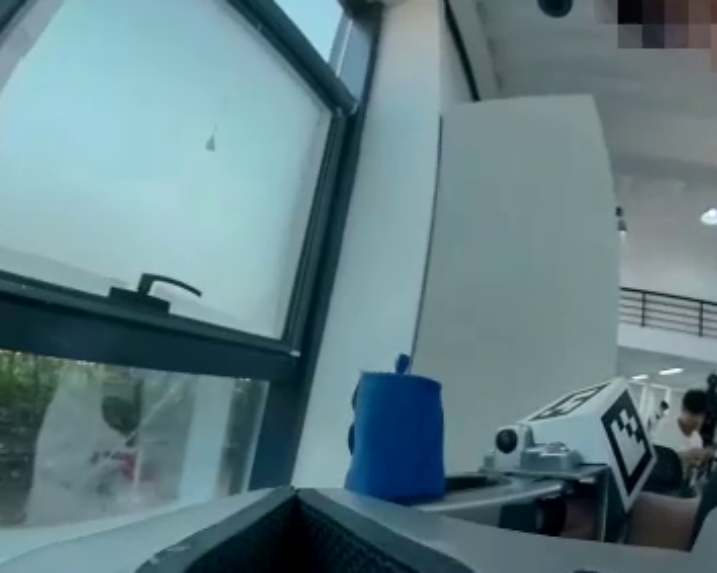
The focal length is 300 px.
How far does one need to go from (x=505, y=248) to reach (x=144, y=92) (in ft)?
2.670

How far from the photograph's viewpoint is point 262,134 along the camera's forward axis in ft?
2.361

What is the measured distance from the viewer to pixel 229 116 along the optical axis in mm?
632

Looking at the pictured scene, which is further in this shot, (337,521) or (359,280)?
(359,280)

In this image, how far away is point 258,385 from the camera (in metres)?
0.800

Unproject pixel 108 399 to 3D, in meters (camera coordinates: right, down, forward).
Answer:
(-0.505, 0.221, 0.462)

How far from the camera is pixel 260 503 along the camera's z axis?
0.080 meters

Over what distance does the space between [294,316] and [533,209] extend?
64.6 cm

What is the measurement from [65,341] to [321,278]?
62.7cm

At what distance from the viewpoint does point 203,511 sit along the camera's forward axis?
0.068 meters

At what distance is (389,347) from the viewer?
734 millimetres

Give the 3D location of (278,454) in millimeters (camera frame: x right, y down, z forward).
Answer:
(-205, 458, 732)

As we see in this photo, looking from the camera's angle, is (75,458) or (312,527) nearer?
(312,527)

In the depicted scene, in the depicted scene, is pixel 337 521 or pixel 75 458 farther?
pixel 75 458

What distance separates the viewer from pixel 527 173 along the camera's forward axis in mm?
742

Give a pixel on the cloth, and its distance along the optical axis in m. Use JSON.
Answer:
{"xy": [397, 438], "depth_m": 0.133}

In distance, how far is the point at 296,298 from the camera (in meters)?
0.809

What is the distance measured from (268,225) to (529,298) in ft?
2.063
